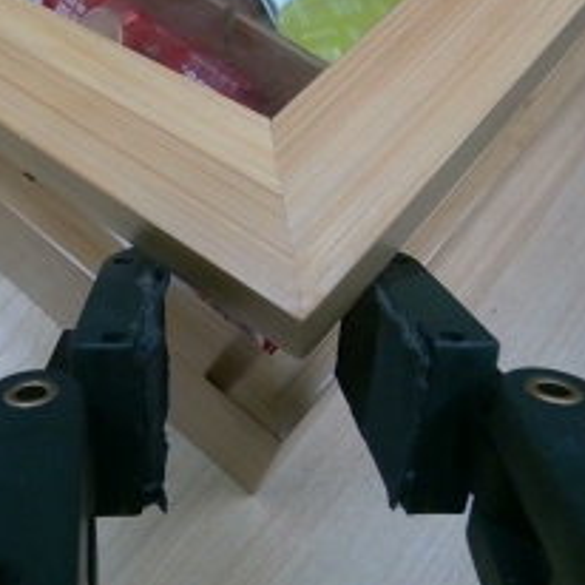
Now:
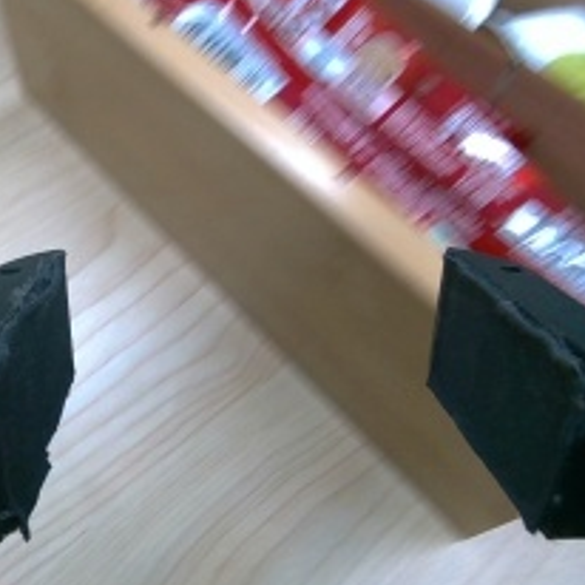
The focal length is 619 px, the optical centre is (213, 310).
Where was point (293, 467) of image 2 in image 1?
hidden
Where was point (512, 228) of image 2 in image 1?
hidden
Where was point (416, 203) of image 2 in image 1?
hidden
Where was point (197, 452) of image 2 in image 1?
out of view
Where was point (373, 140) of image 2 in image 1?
hidden
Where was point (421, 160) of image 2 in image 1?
hidden
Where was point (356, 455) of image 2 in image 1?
hidden
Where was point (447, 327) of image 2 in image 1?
on the gripper
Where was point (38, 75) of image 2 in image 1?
out of view
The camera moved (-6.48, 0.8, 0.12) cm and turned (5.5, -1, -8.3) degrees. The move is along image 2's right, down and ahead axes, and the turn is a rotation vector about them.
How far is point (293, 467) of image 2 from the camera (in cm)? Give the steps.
In image 1: hidden, so can't triangulate
Depth by eye ≈ 18.0 cm
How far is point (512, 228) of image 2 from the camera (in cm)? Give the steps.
In image 1: hidden, so can't triangulate
Depth by eye ≈ 16.0 cm
